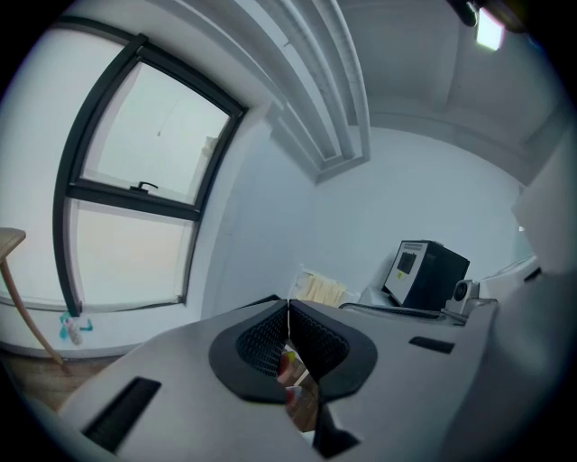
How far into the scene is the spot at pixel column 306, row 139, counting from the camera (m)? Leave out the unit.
1.189
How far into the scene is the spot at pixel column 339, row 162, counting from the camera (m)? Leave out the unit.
1.478
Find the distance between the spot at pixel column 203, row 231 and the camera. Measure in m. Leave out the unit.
0.853
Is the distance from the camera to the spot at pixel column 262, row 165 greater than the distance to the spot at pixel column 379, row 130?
Nope
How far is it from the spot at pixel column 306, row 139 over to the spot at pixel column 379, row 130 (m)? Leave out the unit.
0.986
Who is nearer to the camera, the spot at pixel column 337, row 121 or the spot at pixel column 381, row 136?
spot at pixel column 337, row 121
